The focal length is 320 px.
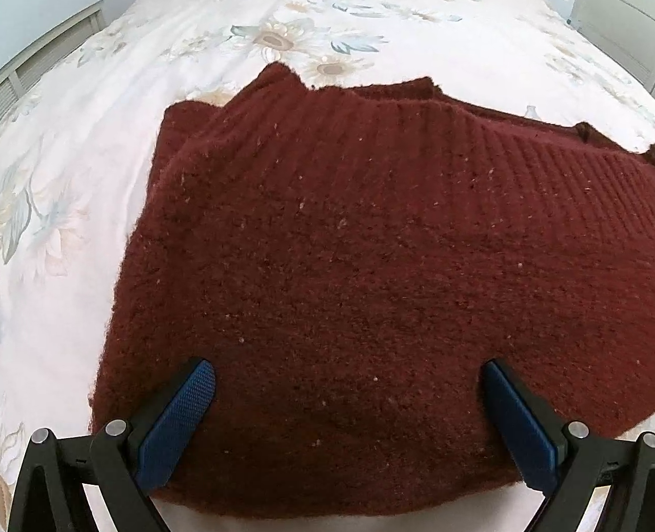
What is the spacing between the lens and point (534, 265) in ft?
0.391

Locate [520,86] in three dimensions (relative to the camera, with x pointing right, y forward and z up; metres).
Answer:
(0.214, 0.263, 0.204)

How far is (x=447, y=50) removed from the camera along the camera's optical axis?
0.990ft

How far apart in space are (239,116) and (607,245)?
21.8cm

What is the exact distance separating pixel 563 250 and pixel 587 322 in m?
0.037

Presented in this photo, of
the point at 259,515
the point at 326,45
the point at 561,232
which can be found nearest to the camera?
the point at 259,515

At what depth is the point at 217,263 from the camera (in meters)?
0.120

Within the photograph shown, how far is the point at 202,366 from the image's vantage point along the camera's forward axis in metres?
0.097

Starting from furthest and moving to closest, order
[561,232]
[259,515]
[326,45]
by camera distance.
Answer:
[326,45], [561,232], [259,515]

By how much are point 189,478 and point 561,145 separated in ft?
0.912

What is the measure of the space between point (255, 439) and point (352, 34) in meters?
0.413

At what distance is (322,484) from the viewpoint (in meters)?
0.090

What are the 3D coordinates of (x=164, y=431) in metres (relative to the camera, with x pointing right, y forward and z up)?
(-0.046, 0.071, -0.046)

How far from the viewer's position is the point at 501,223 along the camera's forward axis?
0.128 meters

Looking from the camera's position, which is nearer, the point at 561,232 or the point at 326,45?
the point at 561,232

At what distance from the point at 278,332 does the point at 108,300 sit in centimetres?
10.5

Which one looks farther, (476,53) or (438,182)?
(476,53)

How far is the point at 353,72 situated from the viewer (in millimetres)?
249

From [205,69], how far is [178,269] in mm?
267

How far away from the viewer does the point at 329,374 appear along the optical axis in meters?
0.102

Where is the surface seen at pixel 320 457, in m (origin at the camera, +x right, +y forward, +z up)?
(-0.003, 0.093, -0.065)

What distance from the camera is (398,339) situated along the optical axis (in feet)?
0.353

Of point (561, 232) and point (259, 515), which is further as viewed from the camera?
point (561, 232)
